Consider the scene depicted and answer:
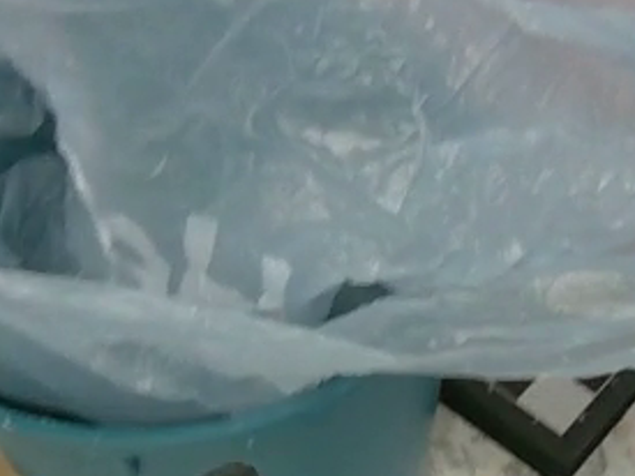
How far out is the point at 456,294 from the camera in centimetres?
30.8

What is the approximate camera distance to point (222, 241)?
0.34 metres

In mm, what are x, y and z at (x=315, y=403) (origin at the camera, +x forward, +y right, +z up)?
(346, 0, -56)

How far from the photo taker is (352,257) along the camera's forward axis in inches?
12.75

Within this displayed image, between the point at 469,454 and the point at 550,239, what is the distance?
1.130 feet

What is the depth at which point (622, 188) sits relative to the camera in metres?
0.30

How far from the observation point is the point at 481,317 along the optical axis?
304mm

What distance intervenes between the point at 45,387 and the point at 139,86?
0.11 metres

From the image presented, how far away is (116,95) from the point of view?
327 millimetres

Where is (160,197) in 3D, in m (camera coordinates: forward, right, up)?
(0.336, -0.046, 0.012)

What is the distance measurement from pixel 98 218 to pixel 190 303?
4.2cm

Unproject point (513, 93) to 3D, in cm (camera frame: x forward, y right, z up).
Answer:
(31.3, 6.2, 4.5)

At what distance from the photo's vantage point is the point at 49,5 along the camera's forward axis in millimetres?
316

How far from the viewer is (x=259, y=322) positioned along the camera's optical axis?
311 mm

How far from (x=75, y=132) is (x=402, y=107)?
0.320 feet

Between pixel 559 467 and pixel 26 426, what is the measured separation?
0.35m

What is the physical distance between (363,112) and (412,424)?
6.74 inches

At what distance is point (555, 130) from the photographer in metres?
0.31
